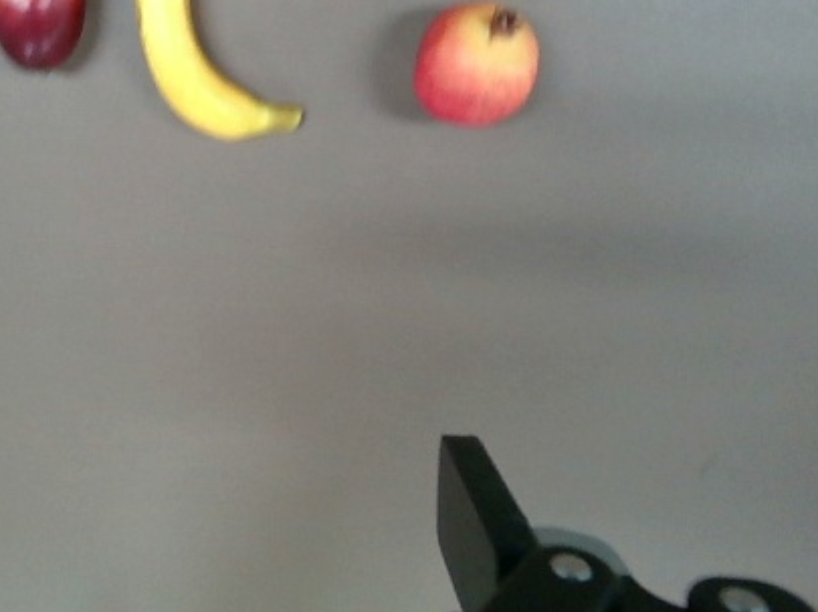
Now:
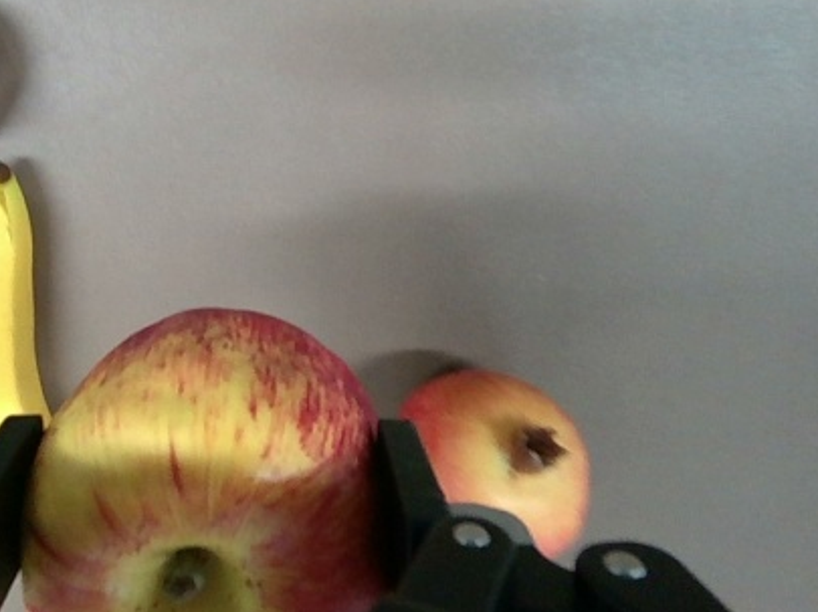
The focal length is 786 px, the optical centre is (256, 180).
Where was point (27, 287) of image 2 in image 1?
out of view
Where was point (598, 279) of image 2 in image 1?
out of view
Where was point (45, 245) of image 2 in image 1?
out of view
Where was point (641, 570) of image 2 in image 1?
on the gripper
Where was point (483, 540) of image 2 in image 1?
on the gripper
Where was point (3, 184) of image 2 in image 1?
out of view
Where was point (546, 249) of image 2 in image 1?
out of view
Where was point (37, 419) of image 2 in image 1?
on the gripper
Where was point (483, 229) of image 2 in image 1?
out of view
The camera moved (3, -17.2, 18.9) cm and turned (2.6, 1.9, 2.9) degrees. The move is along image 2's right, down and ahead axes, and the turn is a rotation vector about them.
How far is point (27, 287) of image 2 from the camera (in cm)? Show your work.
In image 1: out of view, so can't triangulate
Estimated depth ≈ 33.0 cm
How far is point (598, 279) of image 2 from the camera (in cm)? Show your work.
In image 1: out of view, so can't triangulate
Estimated depth ≈ 34.3 cm
